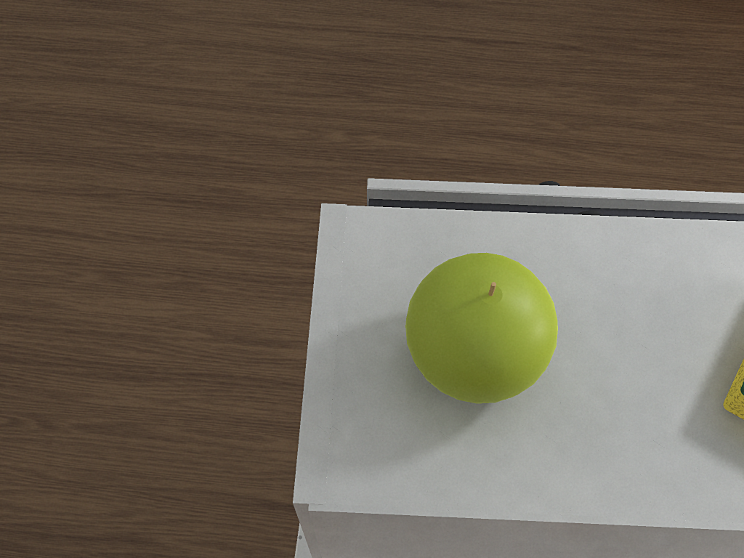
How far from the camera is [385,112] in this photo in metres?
2.251

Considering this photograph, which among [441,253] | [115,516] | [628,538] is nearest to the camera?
[628,538]

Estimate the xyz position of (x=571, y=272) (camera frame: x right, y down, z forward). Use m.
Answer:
(0.128, -0.004, 0.474)

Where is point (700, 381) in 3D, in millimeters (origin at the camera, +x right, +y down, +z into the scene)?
(194, 61, 437)

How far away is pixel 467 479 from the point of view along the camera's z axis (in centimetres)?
40.7

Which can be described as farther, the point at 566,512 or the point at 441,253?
the point at 441,253

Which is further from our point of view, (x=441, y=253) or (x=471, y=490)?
(x=441, y=253)

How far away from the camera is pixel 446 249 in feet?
1.580

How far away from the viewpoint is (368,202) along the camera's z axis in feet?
2.228

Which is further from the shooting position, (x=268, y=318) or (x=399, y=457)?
(x=268, y=318)

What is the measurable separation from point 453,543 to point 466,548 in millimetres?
18

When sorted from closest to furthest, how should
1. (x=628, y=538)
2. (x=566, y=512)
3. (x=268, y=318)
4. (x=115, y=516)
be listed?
(x=566, y=512) < (x=628, y=538) < (x=115, y=516) < (x=268, y=318)

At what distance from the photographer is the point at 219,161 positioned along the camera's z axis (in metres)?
2.150

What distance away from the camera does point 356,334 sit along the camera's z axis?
0.450 m

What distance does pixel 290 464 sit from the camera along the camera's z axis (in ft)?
5.598

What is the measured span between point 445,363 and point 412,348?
26 mm

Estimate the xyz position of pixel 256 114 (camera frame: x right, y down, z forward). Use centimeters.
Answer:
(-35.0, -49.9, 224.3)

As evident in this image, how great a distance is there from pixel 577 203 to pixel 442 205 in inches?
4.82

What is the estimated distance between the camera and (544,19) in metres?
2.464

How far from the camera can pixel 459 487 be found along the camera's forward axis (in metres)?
0.405

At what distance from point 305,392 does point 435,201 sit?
29.5 centimetres

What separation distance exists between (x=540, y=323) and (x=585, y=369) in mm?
79

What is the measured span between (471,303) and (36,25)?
2.503m
